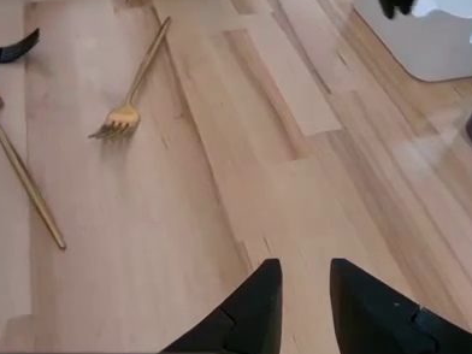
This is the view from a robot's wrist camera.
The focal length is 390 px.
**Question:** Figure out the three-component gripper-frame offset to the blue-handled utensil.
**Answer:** Left 0.271 m; up 0.060 m; forward 0.297 m.

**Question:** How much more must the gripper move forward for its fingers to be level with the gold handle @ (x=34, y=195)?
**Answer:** 0.174 m.

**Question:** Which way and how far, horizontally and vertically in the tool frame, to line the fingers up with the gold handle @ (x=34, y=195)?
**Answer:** Left 0.188 m; down 0.038 m.

